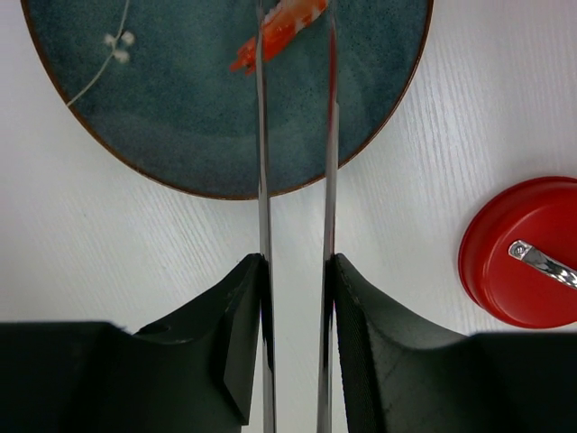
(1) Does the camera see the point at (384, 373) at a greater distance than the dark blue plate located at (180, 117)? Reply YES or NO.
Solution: NO
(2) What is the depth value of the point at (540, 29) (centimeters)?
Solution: 20.1 centimeters
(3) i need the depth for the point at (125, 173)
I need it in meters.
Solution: 0.235 meters
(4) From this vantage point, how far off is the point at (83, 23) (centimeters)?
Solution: 19.1 centimeters
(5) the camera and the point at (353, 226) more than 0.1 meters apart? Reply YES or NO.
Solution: YES
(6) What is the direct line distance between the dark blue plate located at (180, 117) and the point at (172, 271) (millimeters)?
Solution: 113 millimeters
